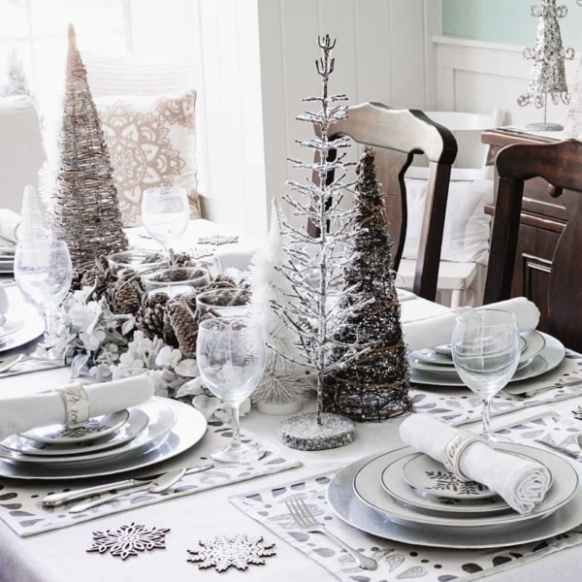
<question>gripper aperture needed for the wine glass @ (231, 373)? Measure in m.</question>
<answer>Approx. 0.08 metres.</answer>
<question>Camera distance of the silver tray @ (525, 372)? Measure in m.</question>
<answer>Approx. 2.53 metres.</answer>
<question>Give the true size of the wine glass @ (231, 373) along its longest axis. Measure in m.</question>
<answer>Approx. 0.20 metres.</answer>
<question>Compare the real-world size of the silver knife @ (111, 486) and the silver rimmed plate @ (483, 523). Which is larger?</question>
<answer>The silver rimmed plate.</answer>
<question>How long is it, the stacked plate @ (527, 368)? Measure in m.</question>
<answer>Approx. 0.24 metres.</answer>
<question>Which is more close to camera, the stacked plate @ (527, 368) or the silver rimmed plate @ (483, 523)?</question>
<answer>The silver rimmed plate.</answer>
